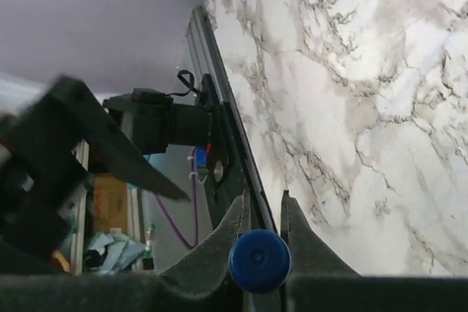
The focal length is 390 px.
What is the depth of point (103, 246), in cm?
215.3
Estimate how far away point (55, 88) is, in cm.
26.1
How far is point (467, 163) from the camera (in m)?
0.222
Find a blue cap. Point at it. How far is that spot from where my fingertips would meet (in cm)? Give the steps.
Where the fingertips would meet: at (270, 204), depth ≈ 14.9 cm
Blue cap: at (260, 255), depth ≈ 8.8 cm
Ahead = object depth - fingertip depth = 8.8 - 14.9 = -6.1 cm
Right of the fingertips ≈ 0.0 cm
Down from the fingertips ≈ 0.3 cm
Distance = sqrt(ahead^2 + right^2 + down^2) = sqrt((-6.1)^2 + 0.0^2 + 0.3^2) = 6.1 cm
